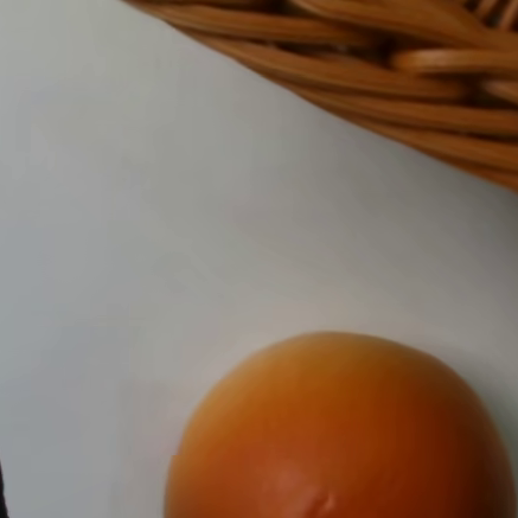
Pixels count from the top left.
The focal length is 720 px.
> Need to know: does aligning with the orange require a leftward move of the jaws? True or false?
false
